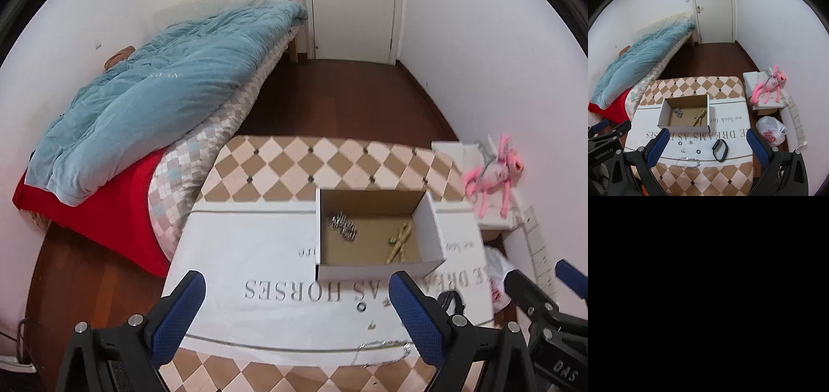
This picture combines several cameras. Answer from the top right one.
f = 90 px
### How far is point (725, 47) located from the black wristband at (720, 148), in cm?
207.5 centimeters

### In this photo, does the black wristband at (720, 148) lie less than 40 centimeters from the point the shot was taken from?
Yes

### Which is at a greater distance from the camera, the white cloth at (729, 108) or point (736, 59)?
Point (736, 59)

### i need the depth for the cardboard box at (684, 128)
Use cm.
28.5 centimeters

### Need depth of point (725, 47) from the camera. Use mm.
1792 millimeters

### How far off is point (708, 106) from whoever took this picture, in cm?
30.5 centimeters

